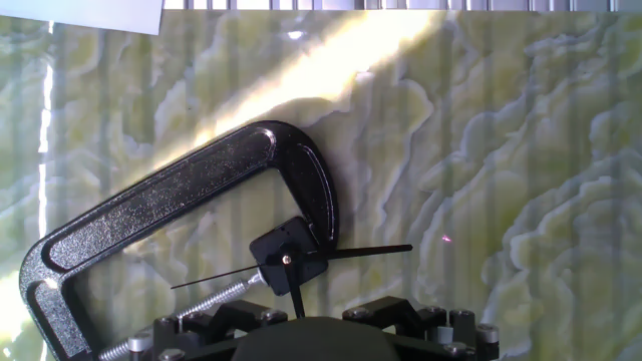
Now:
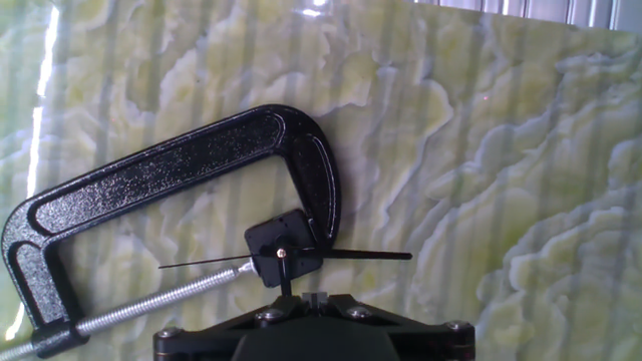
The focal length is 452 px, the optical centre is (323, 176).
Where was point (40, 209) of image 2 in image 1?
[53, 247]
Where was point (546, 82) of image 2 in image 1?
[517, 67]
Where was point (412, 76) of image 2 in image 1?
[390, 78]
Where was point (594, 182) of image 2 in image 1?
[578, 155]
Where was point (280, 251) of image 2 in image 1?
[285, 257]
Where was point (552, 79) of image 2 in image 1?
[522, 64]
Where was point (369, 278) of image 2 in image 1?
[375, 275]
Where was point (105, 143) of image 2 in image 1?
[108, 178]
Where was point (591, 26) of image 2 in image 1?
[552, 10]
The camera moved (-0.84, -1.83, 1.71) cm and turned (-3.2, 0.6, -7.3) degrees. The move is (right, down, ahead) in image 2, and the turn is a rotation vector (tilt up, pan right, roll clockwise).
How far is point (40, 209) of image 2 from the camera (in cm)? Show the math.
Match in image 1: (53, 247)
Lens distortion: small
Corrected for the turn = (53, 247) rotated by (3.2, -0.6, 7.3) degrees = (43, 187)
Disparity in y = 187 - 209 = -22 px
Pixels from centre = 187 - 176 = 11 px
Depth = (focal length × move down - pixels from centre × move ahead) / disparity = (452 × (-1.83) - 11 × 1.71) / (-22) = (-827.16 - 18.81) / (-22) = -845.97 / (-22) = 38.5 cm
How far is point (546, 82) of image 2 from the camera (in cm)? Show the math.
Match in image 1: (517, 67)
Lens distortion: small
Corrected for the turn = (517, 67) rotated by (3.2, -0.6, 7.3) degrees = (528, 66)
Disparity in x = 528 - 546 = -18 px
Pixels from centre = 528 - 323 = 205 px
Depth = (focal length × move right - pixels from centre × move ahead) / disparity = (452 × (-0.84) - 205 × 1.71) / (-18) = (-379.68 - 350.55) / (-18) = -730.23 / (-18) = 40.6 cm
